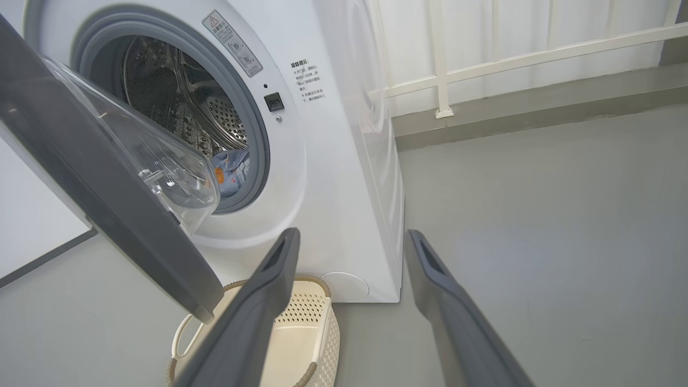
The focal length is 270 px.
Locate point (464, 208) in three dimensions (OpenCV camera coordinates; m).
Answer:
(0.316, 0.043, 0.689)

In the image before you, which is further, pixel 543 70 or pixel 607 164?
pixel 543 70

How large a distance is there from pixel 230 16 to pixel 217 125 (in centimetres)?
45.4

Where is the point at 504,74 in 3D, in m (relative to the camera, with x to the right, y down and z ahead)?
(0.611, -0.448, 0.982)

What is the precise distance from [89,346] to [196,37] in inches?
35.06

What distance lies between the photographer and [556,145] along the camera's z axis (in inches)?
31.01

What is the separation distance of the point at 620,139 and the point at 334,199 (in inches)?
34.78

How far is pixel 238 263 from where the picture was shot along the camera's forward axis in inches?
20.97

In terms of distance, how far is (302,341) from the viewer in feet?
1.703

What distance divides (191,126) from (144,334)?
0.559m

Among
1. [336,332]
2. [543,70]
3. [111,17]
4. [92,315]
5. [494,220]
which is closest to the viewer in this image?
[111,17]

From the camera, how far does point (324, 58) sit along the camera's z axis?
0.282 metres

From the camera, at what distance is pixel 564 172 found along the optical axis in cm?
68.3

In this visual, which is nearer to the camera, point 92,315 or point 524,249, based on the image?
point 524,249

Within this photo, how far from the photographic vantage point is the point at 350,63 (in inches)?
14.02

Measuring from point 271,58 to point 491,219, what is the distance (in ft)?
1.934

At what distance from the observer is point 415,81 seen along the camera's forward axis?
0.960m

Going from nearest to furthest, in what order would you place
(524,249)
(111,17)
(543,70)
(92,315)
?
(111,17), (524,249), (92,315), (543,70)

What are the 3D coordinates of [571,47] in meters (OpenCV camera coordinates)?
(0.763, -0.490, 0.849)

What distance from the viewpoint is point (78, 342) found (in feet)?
2.338

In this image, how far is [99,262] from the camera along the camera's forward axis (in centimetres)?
106.9

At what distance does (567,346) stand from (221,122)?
837 mm

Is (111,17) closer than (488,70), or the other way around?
(111,17)
